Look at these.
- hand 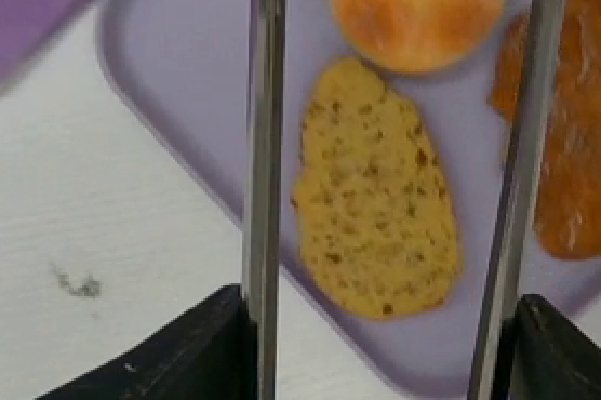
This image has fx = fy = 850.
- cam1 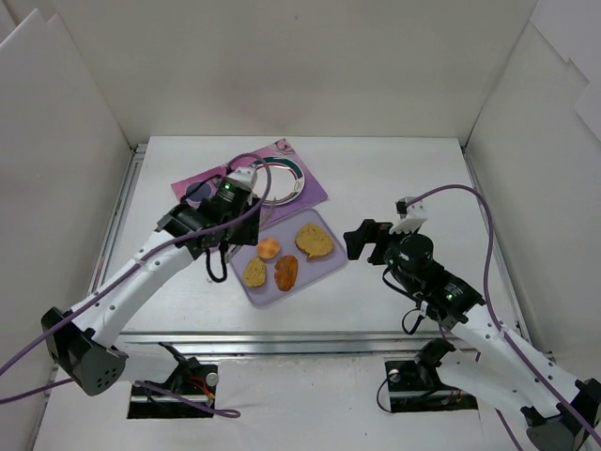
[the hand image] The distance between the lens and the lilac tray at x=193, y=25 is 32.9 centimetres.
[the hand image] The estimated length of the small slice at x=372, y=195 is 10.0 centimetres.
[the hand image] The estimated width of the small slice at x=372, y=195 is 6.0 centimetres.
